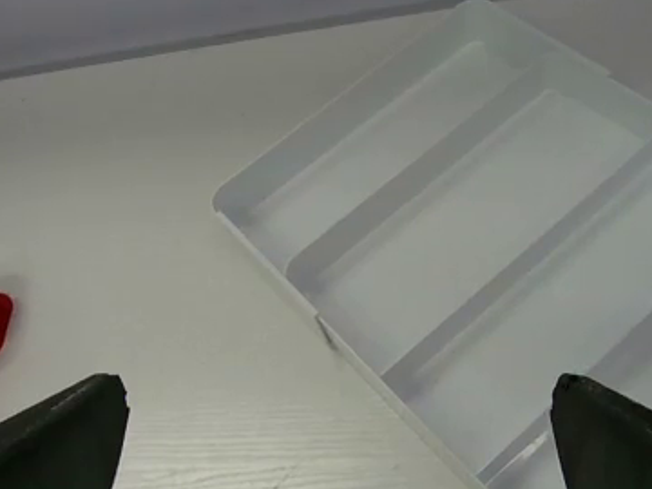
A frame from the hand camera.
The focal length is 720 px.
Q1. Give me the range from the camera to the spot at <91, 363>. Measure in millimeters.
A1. Looks like 506 mm.

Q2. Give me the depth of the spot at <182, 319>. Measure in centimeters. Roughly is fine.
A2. I'd estimate 51 cm.

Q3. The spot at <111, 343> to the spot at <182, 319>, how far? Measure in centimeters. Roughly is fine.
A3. Somewhere around 5 cm.

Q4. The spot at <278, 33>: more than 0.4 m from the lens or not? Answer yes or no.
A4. yes

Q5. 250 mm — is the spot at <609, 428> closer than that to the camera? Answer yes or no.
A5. yes

